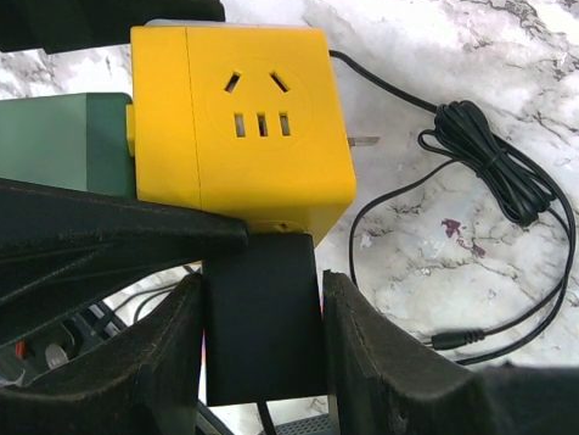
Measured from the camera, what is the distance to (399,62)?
0.770 ft

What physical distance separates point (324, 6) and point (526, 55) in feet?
0.34

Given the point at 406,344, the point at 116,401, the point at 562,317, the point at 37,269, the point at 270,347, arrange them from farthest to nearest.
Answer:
the point at 562,317, the point at 270,347, the point at 37,269, the point at 406,344, the point at 116,401

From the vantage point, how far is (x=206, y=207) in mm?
123

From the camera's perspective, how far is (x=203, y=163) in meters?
0.12

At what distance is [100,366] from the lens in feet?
0.26

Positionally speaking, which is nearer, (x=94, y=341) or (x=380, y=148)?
(x=380, y=148)

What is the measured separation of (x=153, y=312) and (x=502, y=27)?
193mm

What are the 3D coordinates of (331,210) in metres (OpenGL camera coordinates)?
(0.012, 0.002, -0.136)

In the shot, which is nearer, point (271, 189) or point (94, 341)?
point (271, 189)

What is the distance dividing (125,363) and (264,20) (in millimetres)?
231

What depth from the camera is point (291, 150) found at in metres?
0.13

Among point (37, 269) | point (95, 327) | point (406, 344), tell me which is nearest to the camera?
point (406, 344)

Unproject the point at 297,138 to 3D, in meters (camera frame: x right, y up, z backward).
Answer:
(0.002, 0.022, -0.132)

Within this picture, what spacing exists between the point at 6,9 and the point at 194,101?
72mm

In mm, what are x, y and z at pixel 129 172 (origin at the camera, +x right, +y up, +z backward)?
(-46, 13, -137)

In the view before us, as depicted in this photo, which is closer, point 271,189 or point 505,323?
point 271,189

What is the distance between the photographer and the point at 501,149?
0.21m

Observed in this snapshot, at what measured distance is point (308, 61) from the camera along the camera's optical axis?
14.3 cm

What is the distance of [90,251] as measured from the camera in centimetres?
11.4

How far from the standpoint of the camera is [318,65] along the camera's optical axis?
143 mm

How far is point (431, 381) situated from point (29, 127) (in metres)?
0.13

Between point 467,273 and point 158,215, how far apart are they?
0.17m
